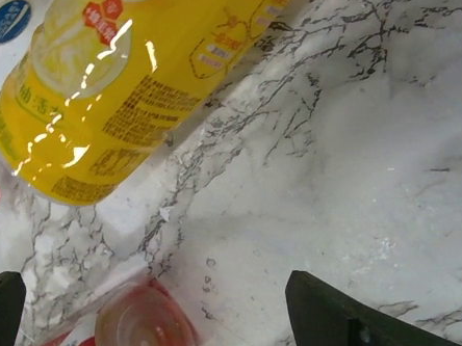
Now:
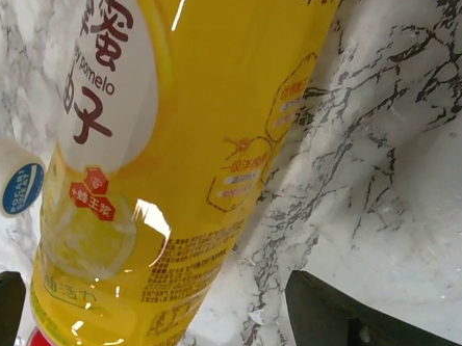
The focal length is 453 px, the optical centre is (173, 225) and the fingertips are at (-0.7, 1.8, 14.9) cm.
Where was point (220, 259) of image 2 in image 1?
[171, 124]
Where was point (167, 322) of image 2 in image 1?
[108, 165]
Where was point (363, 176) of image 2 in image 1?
[292, 106]
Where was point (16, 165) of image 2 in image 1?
out of view
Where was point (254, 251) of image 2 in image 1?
[186, 150]
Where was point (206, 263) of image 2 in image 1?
[162, 119]
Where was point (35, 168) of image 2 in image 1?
[26, 7]
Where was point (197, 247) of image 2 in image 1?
[163, 99]
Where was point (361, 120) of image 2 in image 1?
[306, 59]
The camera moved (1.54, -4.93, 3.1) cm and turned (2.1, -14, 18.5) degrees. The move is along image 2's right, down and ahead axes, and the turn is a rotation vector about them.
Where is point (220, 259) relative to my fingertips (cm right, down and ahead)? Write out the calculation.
In image 1: (171, 124)
Lens distortion: small
Corrected for the turn = (171, 124) rotated by (-2.1, 14, -18.5) degrees = (251, 127)
Shift in y = 127 - 259 = -132 px
Pixels from centre = 127 - 225 = -98 px
Depth = (focal length * move down - pixels from centre * move ahead) / shift = (453 * (-4.93) - (-98) * 3.1) / (-132) = (-2233.29 - (-303.8)) / (-132) = -1929.49 / (-132) = 14.6 cm
Right of the camera = (x - centre x) * depth / focal length = (220 - 173) * 14.6 / 453 = 1.5 cm
Down from the camera = (y - centre y) * depth / focal length = (259 - 225) * 14.6 / 453 = 1.1 cm
From the fingertips = (right, down, depth) - fingertips = (1.5, 1.1, 14.6) - (-0.7, 1.8, 14.9) = (2.2, -0.7, -0.3) cm
Would the fingertips close on that exact spot? maybe
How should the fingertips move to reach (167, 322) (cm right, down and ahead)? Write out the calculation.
In image 1: (108, 165)
Lens distortion: small
Corrected for the turn = (108, 165) rotated by (-2.1, 14, -18.5) degrees = (205, 188)
Shift in y = 188 - 322 = -134 px
Pixels from centre = 188 - 225 = -37 px
Depth = (focal length * move down - pixels from centre * move ahead) / shift = (453 * (-4.93) - (-37) * 3.1) / (-134) = (-2233.29 - (-114.7)) / (-134) = -2118.59 / (-134) = 15.8 cm
Right of the camera = (x - centre x) * depth / focal length = (167 - 173) * 15.8 / 453 = -0.2 cm
Down from the camera = (y - centre y) * depth / focal length = (322 - 225) * 15.8 / 453 = 3.4 cm
From the fingertips = (right, down, depth) - fingertips = (-0.2, 3.4, 15.8) - (-0.7, 1.8, 14.9) = (0.5, 1.6, 0.9) cm
Would the fingertips close on that exact spot? maybe
